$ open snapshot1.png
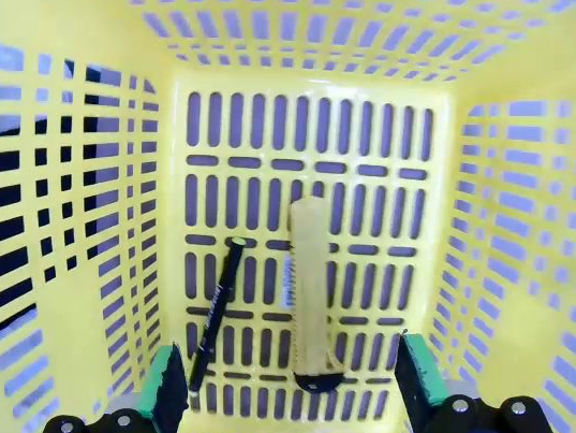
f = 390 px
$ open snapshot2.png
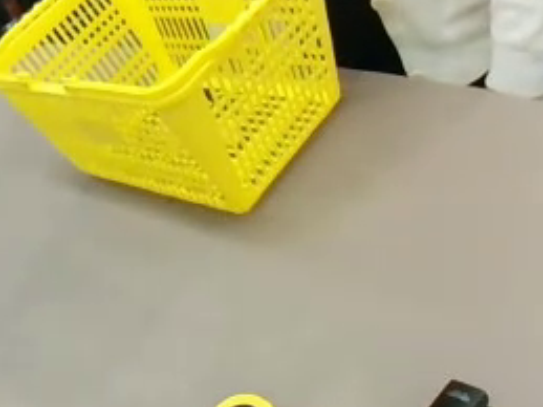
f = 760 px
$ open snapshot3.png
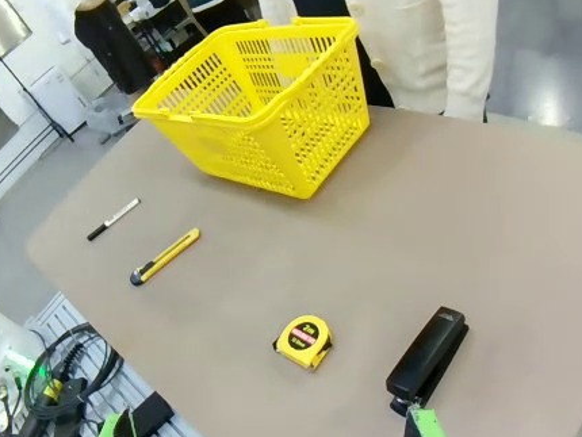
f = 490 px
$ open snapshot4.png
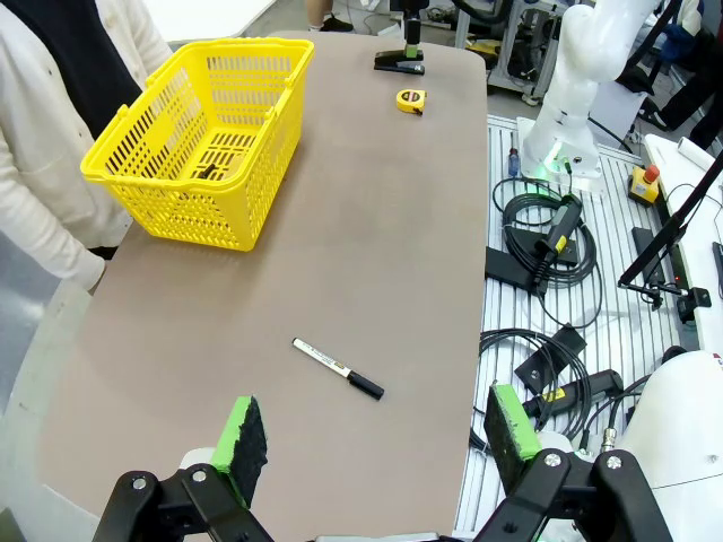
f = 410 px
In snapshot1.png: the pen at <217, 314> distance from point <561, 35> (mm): 257
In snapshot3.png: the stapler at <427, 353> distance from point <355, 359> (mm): 104
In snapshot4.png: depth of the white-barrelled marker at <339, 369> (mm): 514
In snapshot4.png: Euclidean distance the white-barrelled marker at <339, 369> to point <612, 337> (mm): 559
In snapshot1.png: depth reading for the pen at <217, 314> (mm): 261
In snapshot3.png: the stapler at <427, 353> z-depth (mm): 461
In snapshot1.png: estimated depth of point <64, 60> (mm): 130
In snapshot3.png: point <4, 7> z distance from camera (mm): 3566
